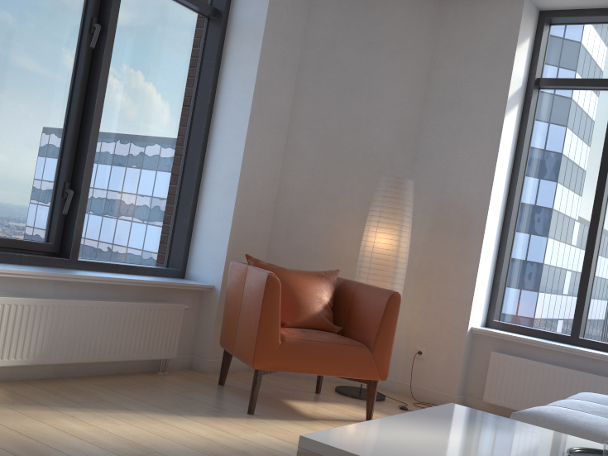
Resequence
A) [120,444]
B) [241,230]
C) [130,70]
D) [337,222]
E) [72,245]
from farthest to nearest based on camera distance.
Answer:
[337,222] > [241,230] > [130,70] > [72,245] > [120,444]

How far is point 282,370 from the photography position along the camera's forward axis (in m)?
4.05

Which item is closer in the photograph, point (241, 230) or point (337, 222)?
point (241, 230)

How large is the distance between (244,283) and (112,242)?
100cm

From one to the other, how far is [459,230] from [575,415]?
230 cm

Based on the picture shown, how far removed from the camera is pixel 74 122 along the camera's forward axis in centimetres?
437

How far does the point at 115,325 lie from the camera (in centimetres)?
432

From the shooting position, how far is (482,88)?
5.35 meters

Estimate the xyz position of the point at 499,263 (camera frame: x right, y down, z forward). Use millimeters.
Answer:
(1460, 267, 5466)

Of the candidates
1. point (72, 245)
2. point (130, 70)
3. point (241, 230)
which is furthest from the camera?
point (241, 230)

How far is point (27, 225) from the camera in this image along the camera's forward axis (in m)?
4.24

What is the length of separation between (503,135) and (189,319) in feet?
8.43

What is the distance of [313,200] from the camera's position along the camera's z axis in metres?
5.44

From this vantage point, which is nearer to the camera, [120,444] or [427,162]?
[120,444]

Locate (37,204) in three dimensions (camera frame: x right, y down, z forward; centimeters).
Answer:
(-155, -14, 428)

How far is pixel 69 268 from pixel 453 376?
2732 millimetres

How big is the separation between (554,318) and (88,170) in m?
3.39

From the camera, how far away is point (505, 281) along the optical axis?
18.2 feet

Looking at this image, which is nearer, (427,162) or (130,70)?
(130,70)

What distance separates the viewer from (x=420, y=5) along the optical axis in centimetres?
559

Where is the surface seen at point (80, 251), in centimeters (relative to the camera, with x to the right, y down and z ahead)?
(-139, 15, 457)

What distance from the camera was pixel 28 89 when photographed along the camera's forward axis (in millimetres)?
4153

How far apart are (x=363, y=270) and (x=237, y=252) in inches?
34.7
